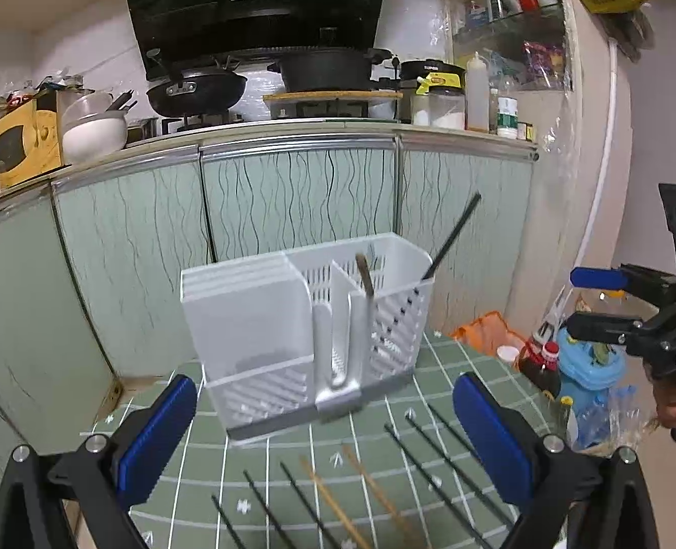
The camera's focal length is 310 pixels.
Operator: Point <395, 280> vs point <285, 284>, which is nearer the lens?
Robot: Point <285, 284> sits closer.
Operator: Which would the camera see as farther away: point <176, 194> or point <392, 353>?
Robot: Point <176, 194> is further away.
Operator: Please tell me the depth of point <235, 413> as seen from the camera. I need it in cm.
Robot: I'd estimate 27.0 cm.
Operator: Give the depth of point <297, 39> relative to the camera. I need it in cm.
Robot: Around 93.2 cm.
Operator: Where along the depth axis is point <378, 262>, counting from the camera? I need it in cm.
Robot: Approximately 37.1 cm.
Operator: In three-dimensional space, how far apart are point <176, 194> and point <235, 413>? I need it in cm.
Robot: That's roughly 55.6 cm.
